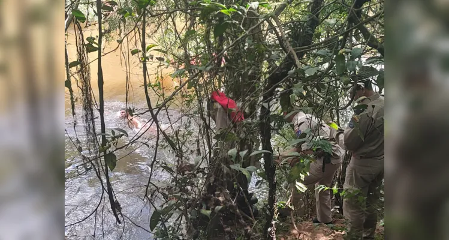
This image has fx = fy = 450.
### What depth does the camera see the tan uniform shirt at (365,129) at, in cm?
490 cm.

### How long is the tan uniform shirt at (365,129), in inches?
28 in.

